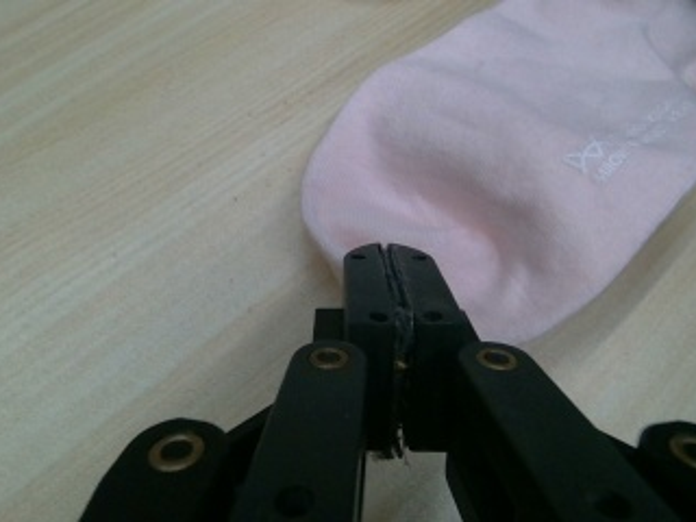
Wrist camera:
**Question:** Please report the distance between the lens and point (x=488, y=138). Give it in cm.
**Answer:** 11.8 cm.

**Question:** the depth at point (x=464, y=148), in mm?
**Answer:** 118 mm.

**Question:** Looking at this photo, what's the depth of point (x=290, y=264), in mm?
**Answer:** 124 mm.

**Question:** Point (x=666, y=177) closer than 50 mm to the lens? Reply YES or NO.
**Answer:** NO.

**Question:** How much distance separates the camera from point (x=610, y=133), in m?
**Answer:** 0.123 m.

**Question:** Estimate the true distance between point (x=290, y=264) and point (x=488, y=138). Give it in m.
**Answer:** 0.060 m.

